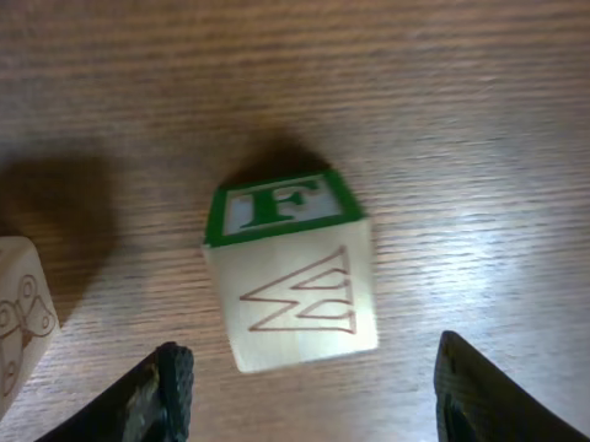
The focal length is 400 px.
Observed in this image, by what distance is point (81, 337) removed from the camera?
111 millimetres

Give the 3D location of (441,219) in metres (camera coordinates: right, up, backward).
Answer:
(0.039, 0.000, -0.106)

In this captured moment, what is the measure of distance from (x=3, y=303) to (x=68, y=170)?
0.032 m

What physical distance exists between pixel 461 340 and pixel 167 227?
7.4 cm

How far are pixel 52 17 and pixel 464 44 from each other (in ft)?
0.282

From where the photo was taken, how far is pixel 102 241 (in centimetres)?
9.9

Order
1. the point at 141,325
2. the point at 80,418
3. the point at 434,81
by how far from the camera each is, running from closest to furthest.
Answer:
the point at 80,418
the point at 434,81
the point at 141,325

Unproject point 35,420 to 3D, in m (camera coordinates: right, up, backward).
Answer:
(-0.080, -0.061, -0.122)

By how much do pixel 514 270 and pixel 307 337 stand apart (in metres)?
0.073

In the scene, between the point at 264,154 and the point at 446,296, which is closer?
the point at 264,154

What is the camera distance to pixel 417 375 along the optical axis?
13.0 cm

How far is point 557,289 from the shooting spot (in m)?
0.121

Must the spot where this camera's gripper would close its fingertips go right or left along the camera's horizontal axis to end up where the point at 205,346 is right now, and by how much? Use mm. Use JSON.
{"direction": "left", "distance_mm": 26}

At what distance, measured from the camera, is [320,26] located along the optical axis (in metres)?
0.084

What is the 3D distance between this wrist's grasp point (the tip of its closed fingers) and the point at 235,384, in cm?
3.8

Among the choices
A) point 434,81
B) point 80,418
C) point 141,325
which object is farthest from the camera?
point 141,325

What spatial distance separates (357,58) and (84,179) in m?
0.068

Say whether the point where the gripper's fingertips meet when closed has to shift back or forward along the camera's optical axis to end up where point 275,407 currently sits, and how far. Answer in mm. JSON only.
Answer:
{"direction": "forward", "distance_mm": 34}

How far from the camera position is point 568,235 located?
0.113m

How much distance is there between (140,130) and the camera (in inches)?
3.50

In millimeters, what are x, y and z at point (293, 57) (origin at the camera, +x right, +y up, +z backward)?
(0, 35, -86)

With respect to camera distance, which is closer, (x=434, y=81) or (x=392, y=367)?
(x=434, y=81)

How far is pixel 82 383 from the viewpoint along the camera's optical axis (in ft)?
0.385

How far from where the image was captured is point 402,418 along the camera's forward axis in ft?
0.453

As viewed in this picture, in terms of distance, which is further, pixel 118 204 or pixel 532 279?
pixel 532 279

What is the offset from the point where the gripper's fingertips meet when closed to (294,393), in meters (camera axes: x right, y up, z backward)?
(0.000, -0.022, -0.033)
